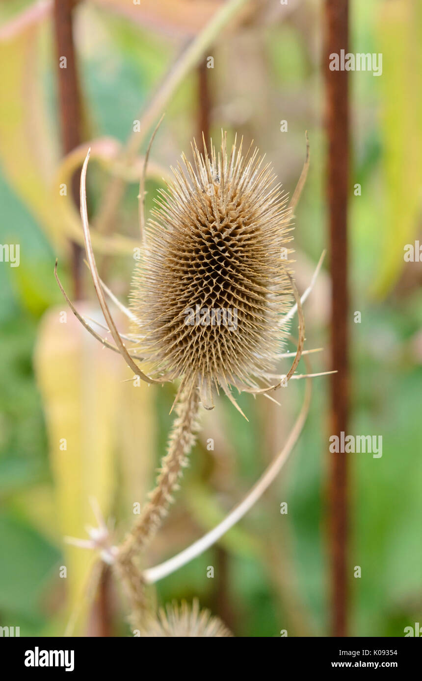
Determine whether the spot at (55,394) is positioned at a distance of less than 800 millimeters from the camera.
yes
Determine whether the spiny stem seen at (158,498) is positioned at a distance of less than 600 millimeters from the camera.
yes
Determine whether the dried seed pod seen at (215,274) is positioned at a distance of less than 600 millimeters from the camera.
yes
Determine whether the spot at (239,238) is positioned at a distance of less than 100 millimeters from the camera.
no
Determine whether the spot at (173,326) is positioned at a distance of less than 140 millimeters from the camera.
no
